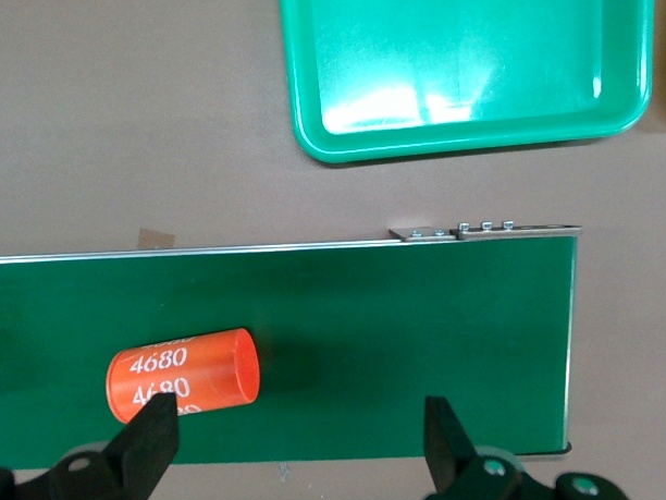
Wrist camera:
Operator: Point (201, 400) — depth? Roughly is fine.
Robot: I'd estimate 25 cm.
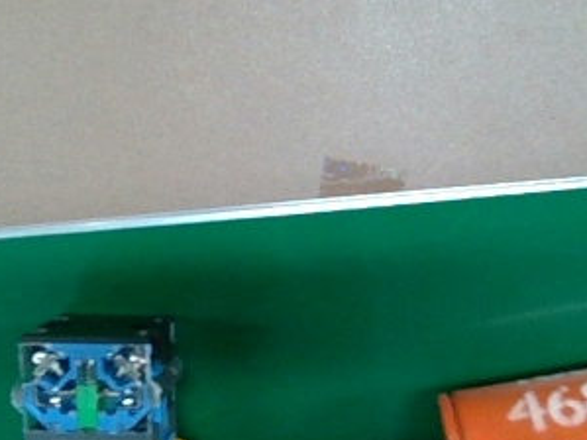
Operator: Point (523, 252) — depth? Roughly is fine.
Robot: I'd estimate 20 cm.
